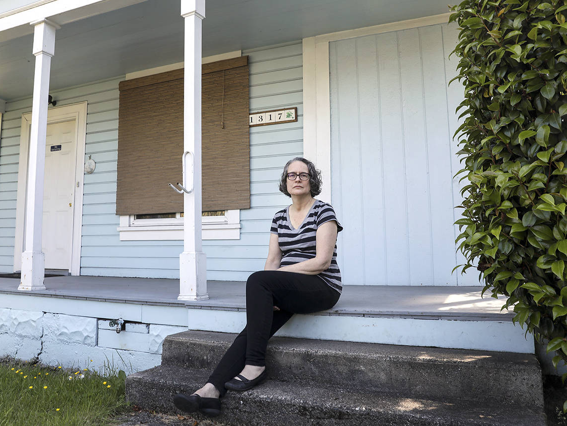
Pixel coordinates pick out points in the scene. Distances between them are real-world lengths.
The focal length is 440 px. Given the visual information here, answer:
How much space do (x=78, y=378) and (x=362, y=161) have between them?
2662 mm

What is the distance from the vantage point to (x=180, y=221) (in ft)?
14.6

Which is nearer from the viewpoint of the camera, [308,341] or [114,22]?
[308,341]

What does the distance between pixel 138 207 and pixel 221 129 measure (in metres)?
1.26

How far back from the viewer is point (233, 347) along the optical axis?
1.91 m

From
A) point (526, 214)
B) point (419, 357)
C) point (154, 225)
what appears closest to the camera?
point (526, 214)

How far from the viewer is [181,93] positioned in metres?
4.54

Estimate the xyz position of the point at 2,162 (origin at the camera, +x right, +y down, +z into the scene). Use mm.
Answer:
(-3784, -677, 5840)

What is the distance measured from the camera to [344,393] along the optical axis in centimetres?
179

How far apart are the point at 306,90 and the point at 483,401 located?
2.99m

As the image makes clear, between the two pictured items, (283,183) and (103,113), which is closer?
(283,183)

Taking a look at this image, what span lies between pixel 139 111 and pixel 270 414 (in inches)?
152

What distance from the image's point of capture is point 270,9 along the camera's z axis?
356cm

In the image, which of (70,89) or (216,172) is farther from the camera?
(70,89)

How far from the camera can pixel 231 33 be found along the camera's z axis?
3956 mm

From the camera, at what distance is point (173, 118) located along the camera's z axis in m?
4.52

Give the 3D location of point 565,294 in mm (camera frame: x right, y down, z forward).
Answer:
(839, 242, 1299)

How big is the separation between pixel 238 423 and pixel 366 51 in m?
3.21

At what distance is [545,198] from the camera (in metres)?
1.31

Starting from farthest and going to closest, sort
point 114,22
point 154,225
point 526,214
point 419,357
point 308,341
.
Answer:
1. point 154,225
2. point 114,22
3. point 308,341
4. point 419,357
5. point 526,214

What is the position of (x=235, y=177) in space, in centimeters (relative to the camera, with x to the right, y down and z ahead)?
(-46, -34, 417)

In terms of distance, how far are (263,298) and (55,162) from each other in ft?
15.0

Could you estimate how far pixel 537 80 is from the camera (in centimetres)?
138
